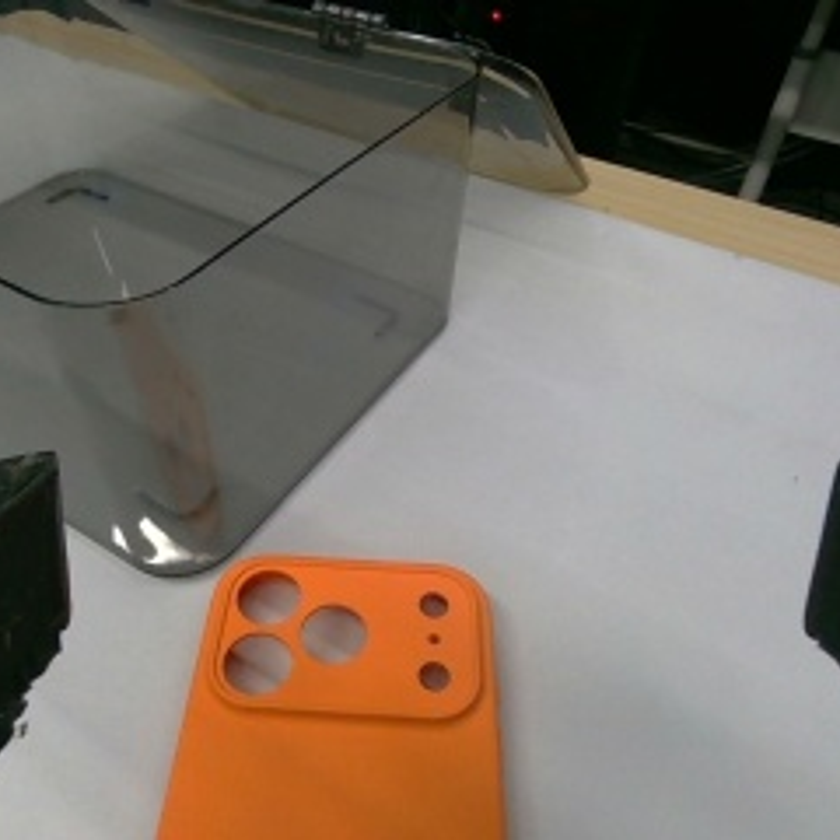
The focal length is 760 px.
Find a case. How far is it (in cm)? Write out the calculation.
Position in the image: (348, 698)
Edge pixels: (190, 698), (495, 698)
Size in pixels = 495 - 190 = 305 px
Physical size ≈ 7.2 cm
Distance from the camera = focal length * physical size / size in pixels = 760 * 7.2 / 305 = 17.9 cm
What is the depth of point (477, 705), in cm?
17.9
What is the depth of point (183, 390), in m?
0.172
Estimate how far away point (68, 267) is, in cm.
32.6
